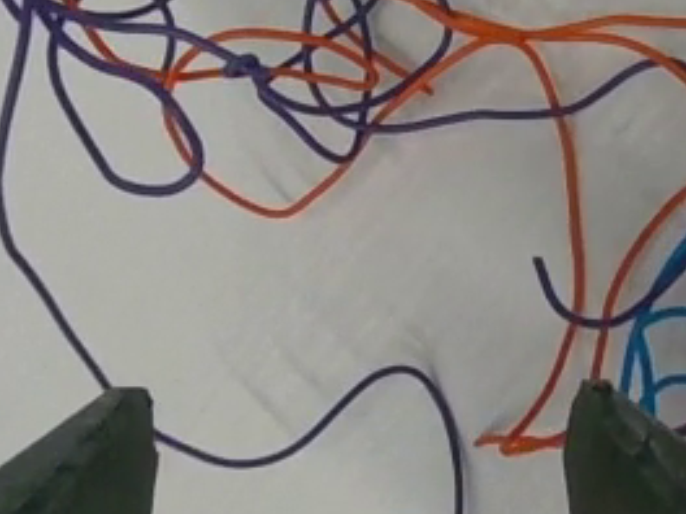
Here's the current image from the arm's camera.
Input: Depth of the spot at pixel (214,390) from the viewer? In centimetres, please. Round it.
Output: 28 centimetres
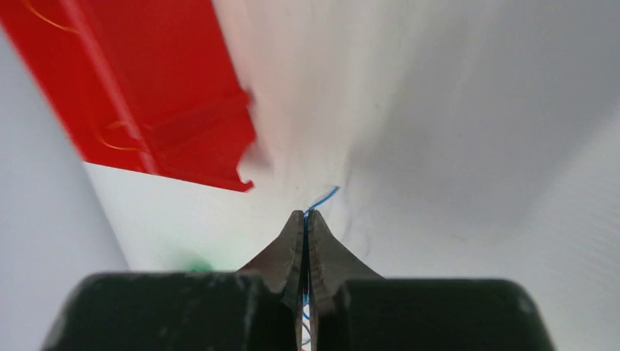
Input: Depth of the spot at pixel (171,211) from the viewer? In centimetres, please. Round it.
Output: 40 centimetres
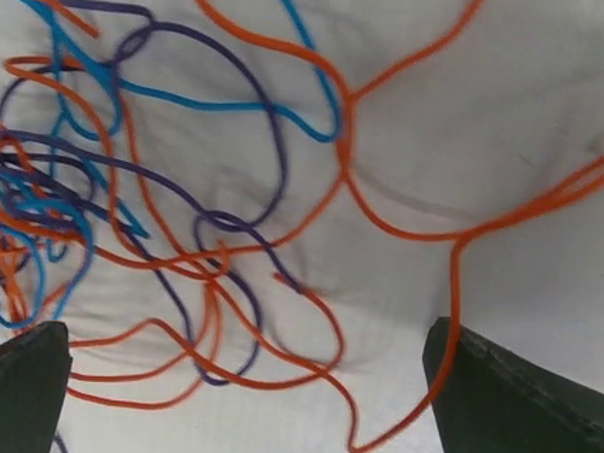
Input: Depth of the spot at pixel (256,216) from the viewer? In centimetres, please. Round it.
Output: 16 centimetres
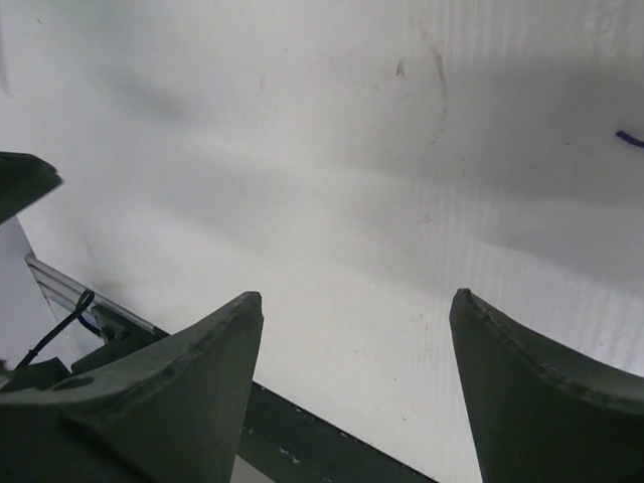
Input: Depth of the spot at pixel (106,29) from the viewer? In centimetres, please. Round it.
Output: 28 centimetres
